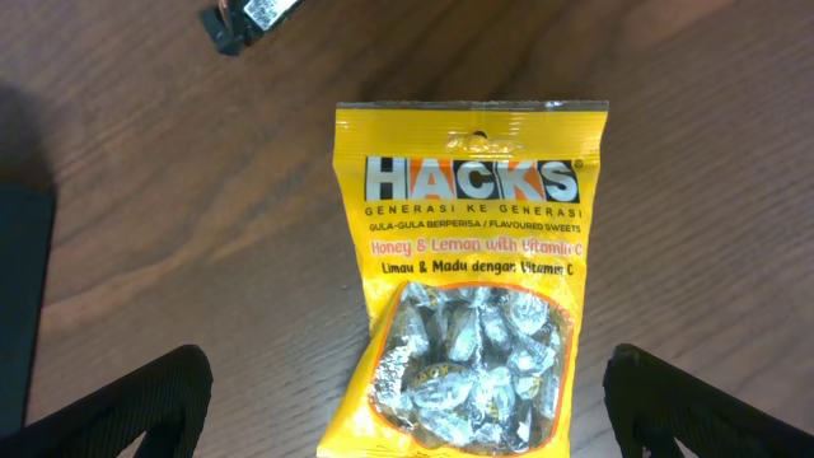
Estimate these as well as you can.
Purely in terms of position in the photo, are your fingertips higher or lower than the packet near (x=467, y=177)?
In the photo, the fingertips appear lower than the packet near (x=467, y=177).
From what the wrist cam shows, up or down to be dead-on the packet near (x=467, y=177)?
The gripper should go up.
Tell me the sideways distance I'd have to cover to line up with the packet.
Roughly 2.5cm to the right.
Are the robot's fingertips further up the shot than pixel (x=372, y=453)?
Yes.
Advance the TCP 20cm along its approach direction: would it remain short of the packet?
No
